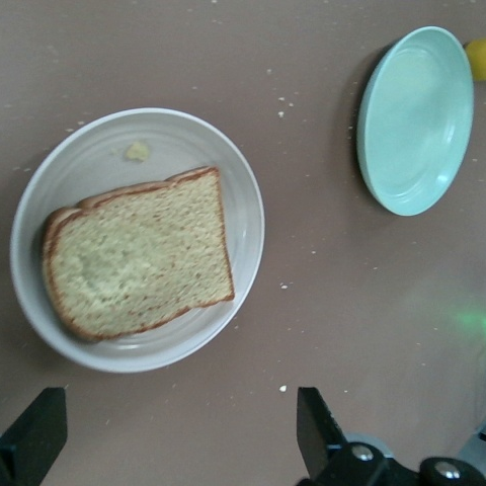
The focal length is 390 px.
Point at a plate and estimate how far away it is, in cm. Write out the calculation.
Pixel: (88, 164)
Opposite edges: (137, 109), (137, 371)
Span in the image = 371 - 109 = 262 px
Real span ≈ 19.6 cm
Depth = focal length × real span / span in the image = 390 × 19.6 / 262 = 29.2 cm
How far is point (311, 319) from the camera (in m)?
0.441
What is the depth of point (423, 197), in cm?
46.7
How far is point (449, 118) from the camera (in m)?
0.467
